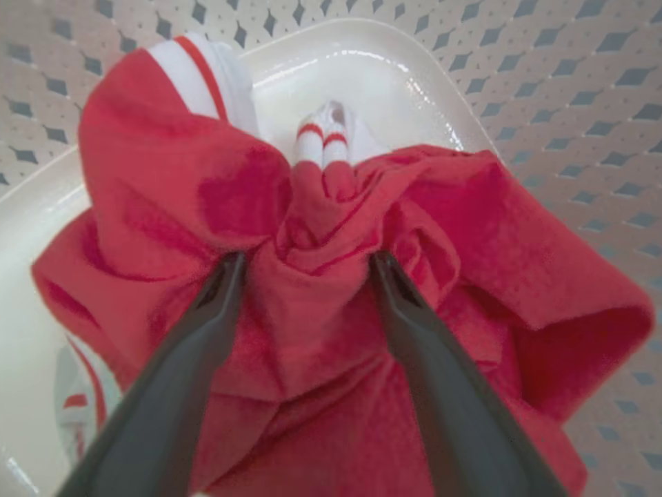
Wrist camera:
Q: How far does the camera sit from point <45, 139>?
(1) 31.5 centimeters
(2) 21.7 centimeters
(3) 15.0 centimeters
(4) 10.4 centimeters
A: 4
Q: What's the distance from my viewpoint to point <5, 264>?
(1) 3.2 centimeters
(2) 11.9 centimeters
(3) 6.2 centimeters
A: 2
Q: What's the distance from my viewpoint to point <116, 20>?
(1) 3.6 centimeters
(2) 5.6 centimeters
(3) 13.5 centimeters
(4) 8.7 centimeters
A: 4
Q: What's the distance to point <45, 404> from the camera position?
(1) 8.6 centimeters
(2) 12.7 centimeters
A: 2
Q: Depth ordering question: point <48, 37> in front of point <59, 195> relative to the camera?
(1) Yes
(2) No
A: 1
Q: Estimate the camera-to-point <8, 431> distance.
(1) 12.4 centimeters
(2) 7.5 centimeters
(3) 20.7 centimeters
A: 1
